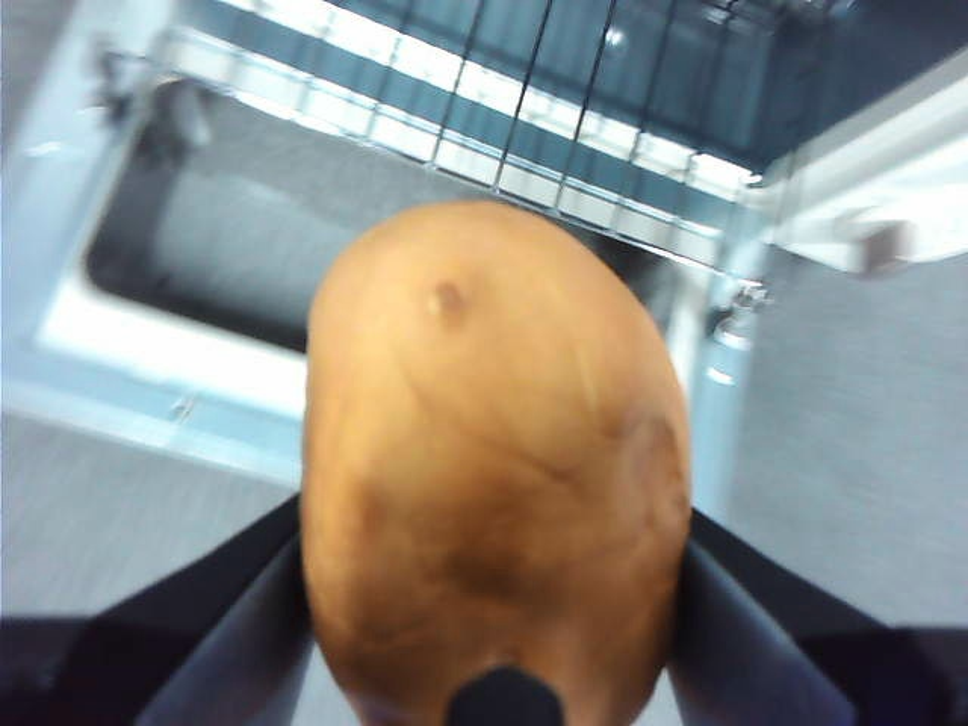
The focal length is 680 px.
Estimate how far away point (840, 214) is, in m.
0.28
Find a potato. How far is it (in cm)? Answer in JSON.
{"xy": [492, 456], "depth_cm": 7.8}
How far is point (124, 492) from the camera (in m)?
0.27
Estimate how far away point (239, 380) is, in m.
0.29
